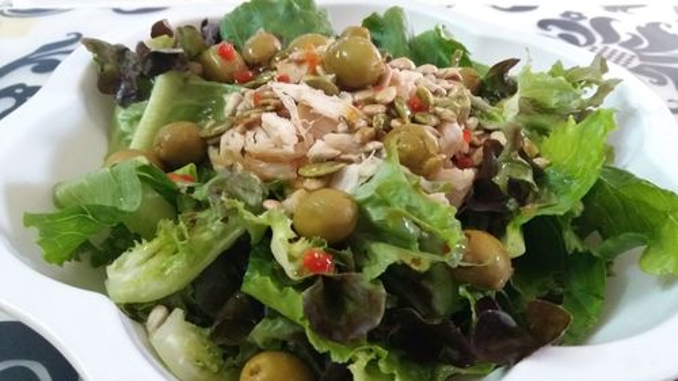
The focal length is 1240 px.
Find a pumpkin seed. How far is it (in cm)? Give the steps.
Pixel: (320, 168)
Edges: (298, 172), (345, 164)
Apparent size = sqrt((345 - 298)^2 + (172 - 164)^2) = 48 px
True size ≈ 1.4 cm
Depth = focal length * true size / apparent size = 1240 * 1.4 / 48 = 36.2 cm
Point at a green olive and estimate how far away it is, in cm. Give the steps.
Pixel: (326, 214)
Edges: (293, 218), (357, 212)
Apparent size = sqrt((357 - 293)^2 + (218 - 212)^2) = 64 px
True size ≈ 1.8 cm
Depth = focal length * true size / apparent size = 1240 * 1.8 / 64 = 34.9 cm
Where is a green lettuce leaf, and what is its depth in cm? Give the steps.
Pixel: (178, 252)
Edges: (109, 293), (248, 212)
Apparent size = sqrt((248 - 109)^2 + (293 - 212)^2) = 161 px
True size ≈ 4.7 cm
Depth = focal length * true size / apparent size = 1240 * 4.7 / 161 = 36.2 cm
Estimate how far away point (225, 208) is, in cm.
36.4
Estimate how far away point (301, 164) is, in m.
0.390
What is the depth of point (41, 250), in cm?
38.4
